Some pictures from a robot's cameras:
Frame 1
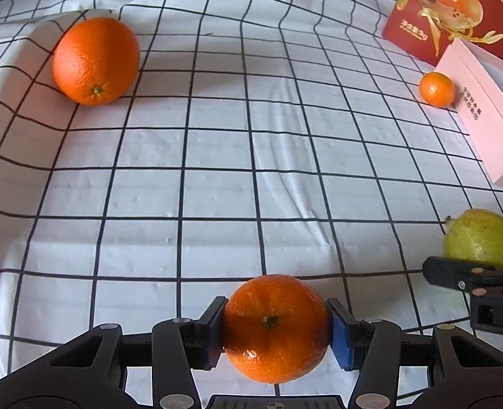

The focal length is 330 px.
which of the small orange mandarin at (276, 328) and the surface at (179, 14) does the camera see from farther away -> the surface at (179, 14)
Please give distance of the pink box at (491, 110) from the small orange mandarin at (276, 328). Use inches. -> 12.6 inches
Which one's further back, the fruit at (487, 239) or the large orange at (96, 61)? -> the large orange
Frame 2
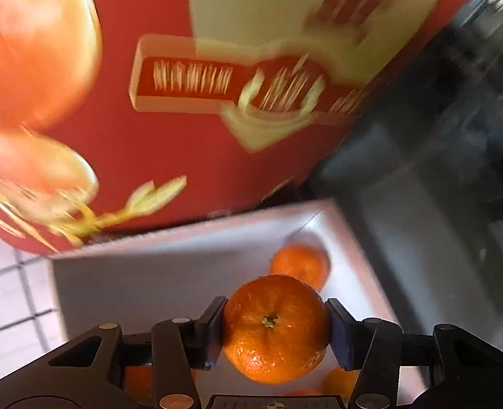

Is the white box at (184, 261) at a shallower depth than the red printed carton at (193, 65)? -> no
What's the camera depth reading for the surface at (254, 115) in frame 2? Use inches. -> 5.5 inches
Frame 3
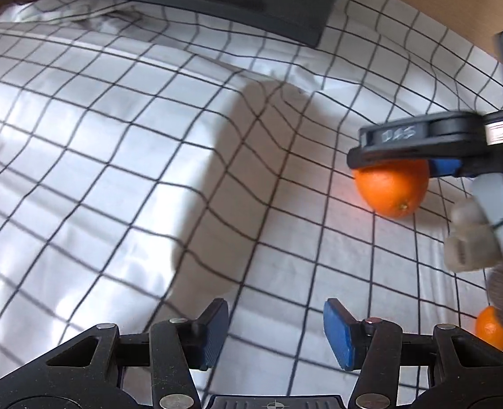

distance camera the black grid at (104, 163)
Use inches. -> 9.4 inches
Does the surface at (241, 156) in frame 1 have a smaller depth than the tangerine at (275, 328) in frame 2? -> no
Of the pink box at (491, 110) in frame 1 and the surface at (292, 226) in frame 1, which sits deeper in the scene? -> the pink box at (491, 110) in frame 1
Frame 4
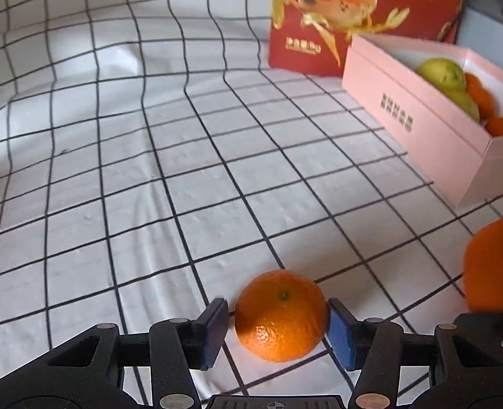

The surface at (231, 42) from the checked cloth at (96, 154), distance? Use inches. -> 7.7 inches
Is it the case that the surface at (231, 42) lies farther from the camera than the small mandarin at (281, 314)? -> yes
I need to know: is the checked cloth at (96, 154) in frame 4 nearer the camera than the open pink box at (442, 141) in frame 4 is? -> no
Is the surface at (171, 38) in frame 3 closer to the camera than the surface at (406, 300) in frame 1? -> no
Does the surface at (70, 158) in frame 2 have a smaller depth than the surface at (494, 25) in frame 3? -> yes
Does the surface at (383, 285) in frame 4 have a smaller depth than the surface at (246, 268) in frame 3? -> yes
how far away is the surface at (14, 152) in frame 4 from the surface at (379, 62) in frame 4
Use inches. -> 13.9 inches
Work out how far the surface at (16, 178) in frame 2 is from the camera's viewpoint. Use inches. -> 5.0 inches
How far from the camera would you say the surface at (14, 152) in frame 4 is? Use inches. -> 10.0 inches
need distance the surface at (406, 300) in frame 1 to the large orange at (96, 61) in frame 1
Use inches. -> 10.2 inches
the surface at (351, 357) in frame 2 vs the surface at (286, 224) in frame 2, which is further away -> the surface at (286, 224) in frame 2
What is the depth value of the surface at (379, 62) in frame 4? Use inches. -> 10.8 inches
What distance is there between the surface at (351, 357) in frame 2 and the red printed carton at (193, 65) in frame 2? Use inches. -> 4.3 inches
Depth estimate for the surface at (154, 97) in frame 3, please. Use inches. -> 10.8 inches
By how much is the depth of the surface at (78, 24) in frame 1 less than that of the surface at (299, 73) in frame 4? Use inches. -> 6.8 inches
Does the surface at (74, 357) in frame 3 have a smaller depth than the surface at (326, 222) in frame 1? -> yes
